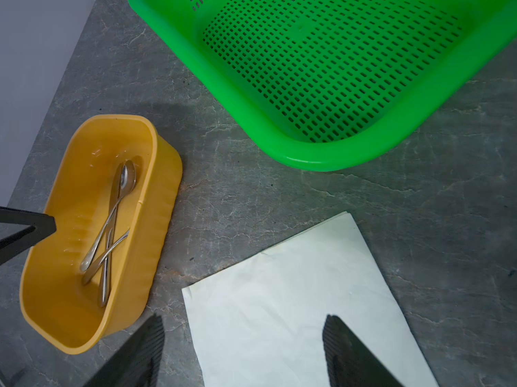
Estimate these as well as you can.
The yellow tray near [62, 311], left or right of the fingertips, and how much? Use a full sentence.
With respect to the gripper tips, the lateral displacement of the yellow tray near [62, 311] is 21.8 cm to the left.
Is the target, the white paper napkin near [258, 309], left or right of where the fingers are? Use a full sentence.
For alignment with the white paper napkin near [258, 309], the direction of travel is right.
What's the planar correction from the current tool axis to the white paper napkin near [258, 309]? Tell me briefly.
You'd move 1.8 cm to the right and 10.8 cm down.
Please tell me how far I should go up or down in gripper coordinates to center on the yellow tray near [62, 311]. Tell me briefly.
Shift 15.7 cm down.
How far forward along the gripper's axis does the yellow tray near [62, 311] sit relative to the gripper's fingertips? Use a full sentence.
Counting only the direction the gripper points, the yellow tray near [62, 311] is ahead of the jaw tips by 13.4 cm.
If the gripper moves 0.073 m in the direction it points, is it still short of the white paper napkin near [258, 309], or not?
Yes
